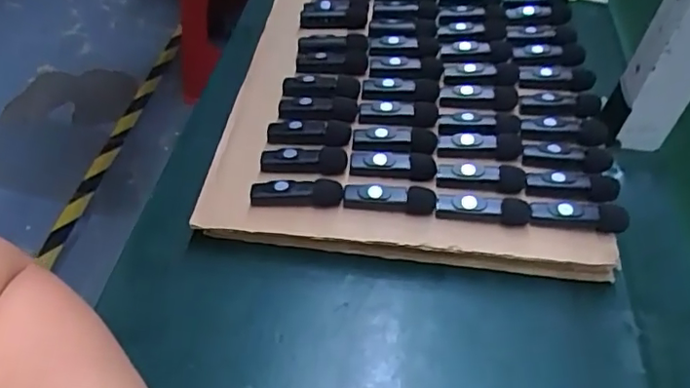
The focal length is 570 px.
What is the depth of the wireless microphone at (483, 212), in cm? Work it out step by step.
Edges: (436, 204), (531, 212)
Actual size parallel to the image plane ≈ 6.6 cm
Apparent size = √((531 - 436)² + (212 - 204)²) = 95 px
Depth = focal length × actual size / apparent size = 570 × 6.6 / 95 = 39.6 cm
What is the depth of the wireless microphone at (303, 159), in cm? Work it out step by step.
Edges: (260, 161), (347, 161)
Actual size parallel to the image plane ≈ 6.6 cm
Apparent size = 347 - 260 = 87 px
Depth = focal length × actual size / apparent size = 570 × 6.6 / 87 = 43.2 cm
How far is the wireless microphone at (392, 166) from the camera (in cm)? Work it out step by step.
Edges: (350, 161), (436, 169)
Actual size parallel to the image plane ≈ 6.5 cm
Apparent size = √((436 - 350)² + (169 - 161)²) = 86 px
Depth = focal length × actual size / apparent size = 570 × 6.5 / 86 = 43.1 cm
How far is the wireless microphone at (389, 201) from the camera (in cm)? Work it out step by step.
Edges: (343, 195), (436, 202)
Actual size parallel to the image plane ≈ 6.5 cm
Apparent size = √((436 - 343)² + (202 - 195)²) = 93 px
Depth = focal length × actual size / apparent size = 570 × 6.5 / 93 = 39.8 cm
